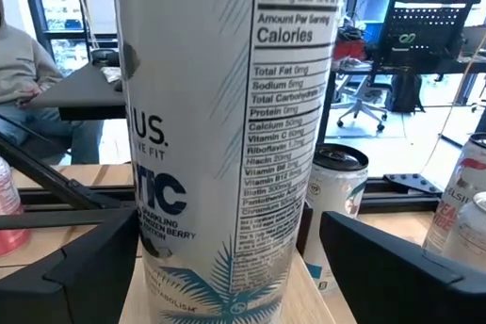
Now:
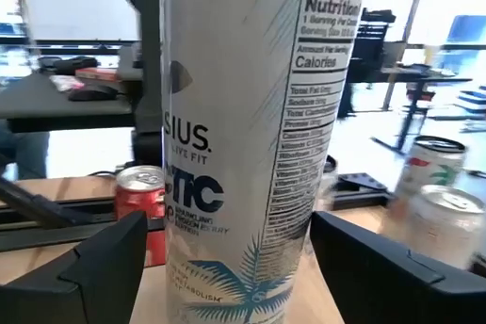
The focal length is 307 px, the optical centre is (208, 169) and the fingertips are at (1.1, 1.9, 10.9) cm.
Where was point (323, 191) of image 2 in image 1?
[349, 192]
